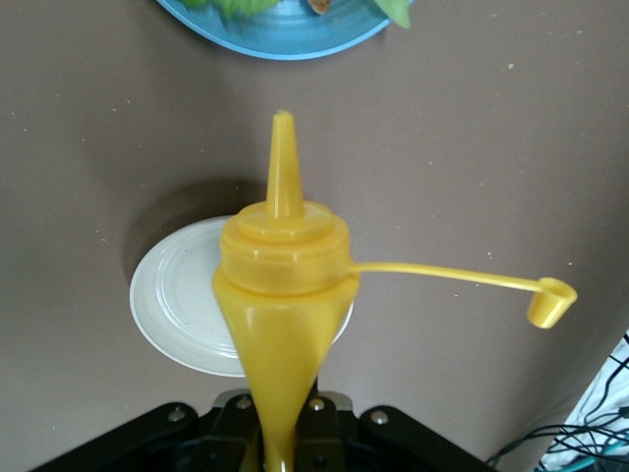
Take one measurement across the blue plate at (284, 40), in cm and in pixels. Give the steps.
True size ≈ 11.7 cm
Edge pixels: (192, 30), (381, 30)
Apparent size = 381 − 192 = 189 px
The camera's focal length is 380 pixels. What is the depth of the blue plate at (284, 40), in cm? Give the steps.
Depth = focal length × true size ÷ apparent size = 380 × 11.7 ÷ 189 = 23.5 cm
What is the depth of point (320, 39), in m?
0.242
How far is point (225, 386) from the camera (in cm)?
44.6
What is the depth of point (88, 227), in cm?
31.6
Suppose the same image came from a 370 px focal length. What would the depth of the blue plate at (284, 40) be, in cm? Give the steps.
Depth = focal length × true size ÷ apparent size = 370 × 11.7 ÷ 189 = 22.9 cm
